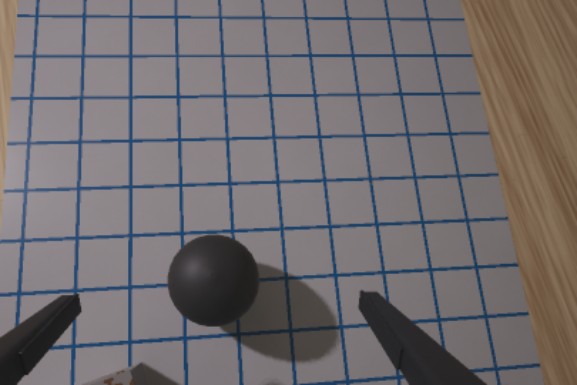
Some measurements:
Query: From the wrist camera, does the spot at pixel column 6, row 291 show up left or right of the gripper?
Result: left
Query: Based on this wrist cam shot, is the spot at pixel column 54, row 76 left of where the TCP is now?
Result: yes
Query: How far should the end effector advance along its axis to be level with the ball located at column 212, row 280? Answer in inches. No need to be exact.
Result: roughly 1 inch
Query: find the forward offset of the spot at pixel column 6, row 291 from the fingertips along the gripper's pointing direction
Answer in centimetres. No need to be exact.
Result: roughly 6 centimetres
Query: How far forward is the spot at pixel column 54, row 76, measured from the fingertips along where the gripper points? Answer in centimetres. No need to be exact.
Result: roughly 13 centimetres
